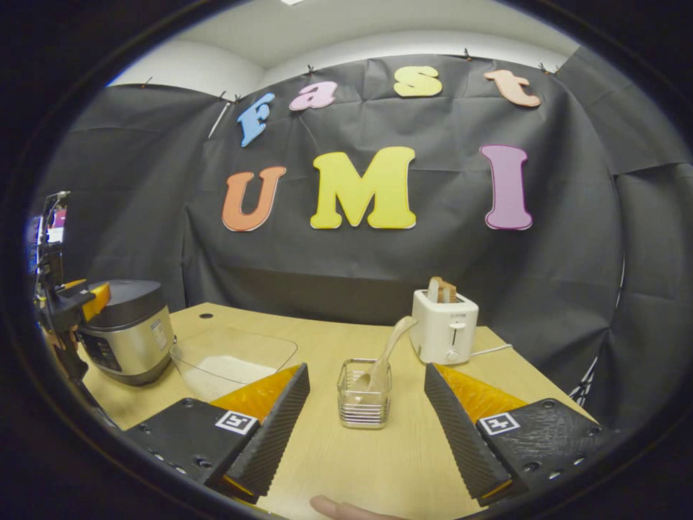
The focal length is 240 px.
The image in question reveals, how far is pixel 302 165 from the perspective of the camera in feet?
2.684

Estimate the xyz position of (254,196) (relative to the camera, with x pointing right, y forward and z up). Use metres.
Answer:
(-0.390, 0.886, 0.298)

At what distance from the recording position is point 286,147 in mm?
854

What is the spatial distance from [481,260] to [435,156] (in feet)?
1.273

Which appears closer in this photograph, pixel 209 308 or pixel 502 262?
pixel 502 262

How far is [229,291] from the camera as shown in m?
0.926

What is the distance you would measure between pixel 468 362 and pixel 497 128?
0.791m

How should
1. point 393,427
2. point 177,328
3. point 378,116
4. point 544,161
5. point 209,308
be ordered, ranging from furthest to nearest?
point 209,308
point 378,116
point 177,328
point 544,161
point 393,427

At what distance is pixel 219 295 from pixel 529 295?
122.7cm

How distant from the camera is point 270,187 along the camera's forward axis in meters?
0.861

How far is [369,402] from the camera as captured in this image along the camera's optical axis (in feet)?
0.807

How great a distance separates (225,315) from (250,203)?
51.9 centimetres

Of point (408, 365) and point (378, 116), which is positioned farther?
point (378, 116)

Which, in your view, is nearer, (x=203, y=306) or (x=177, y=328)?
(x=177, y=328)

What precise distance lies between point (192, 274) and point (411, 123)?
1.201m

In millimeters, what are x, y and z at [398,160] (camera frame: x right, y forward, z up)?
(156, 662, 359)

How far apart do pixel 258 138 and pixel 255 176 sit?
0.842 ft

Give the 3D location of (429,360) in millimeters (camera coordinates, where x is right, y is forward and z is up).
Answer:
(181, 449, -254)

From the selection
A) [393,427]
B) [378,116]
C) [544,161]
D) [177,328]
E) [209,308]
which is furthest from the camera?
[209,308]

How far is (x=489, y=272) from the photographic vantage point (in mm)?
595

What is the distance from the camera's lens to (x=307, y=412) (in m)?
0.289

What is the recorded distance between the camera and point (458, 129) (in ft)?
1.882

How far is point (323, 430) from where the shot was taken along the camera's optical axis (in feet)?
0.803
